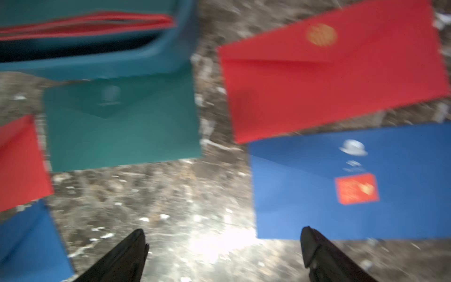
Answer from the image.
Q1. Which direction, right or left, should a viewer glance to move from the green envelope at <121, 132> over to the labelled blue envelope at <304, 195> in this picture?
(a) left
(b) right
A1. b

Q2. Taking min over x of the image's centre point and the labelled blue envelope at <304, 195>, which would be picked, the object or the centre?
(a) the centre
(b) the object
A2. a

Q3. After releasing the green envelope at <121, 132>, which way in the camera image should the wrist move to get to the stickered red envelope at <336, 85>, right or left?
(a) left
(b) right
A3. b

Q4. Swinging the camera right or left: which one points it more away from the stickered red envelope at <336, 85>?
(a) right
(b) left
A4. b

